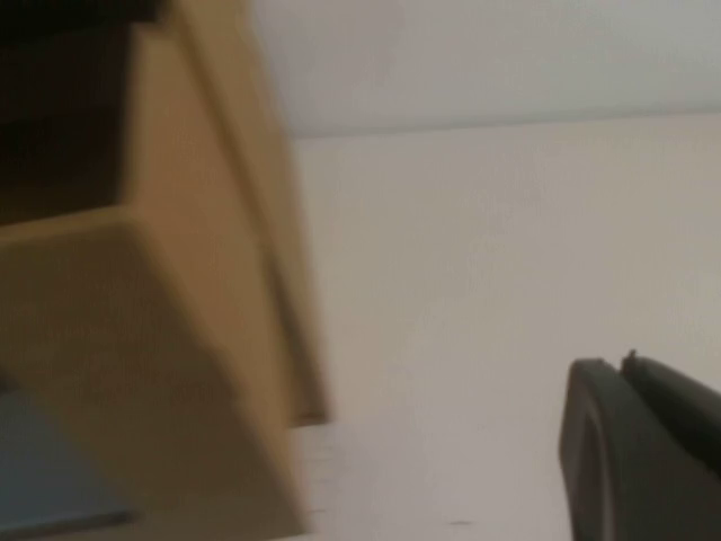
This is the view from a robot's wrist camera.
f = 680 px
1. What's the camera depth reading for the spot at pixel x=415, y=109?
0.664 metres.
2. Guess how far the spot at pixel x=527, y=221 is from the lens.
0.558 metres.
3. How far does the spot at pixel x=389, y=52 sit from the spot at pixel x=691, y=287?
0.329 metres.
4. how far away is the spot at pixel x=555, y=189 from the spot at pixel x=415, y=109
0.164 metres.
